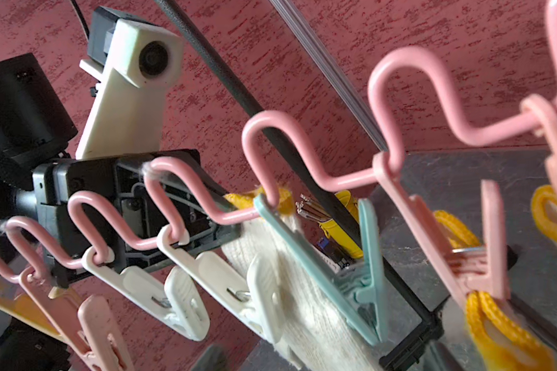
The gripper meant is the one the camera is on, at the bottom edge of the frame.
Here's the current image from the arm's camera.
**Question:** In this picture, the teal clothespin is left of the gripper or right?
A. left B. right
**Answer:** B. right

**Question:** How far is it, along the gripper's heading, from the fingertips to the teal clothespin?
A. 4.0 cm B. 7.8 cm C. 15.2 cm
**Answer:** A. 4.0 cm

